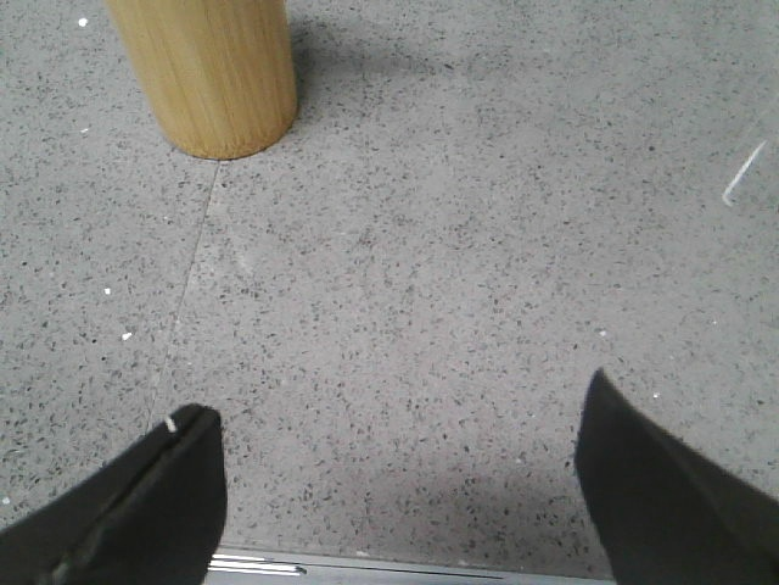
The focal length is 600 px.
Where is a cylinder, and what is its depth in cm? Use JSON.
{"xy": [212, 60], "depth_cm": 27.4}
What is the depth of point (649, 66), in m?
0.367
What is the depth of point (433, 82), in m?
0.360
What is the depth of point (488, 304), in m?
0.287
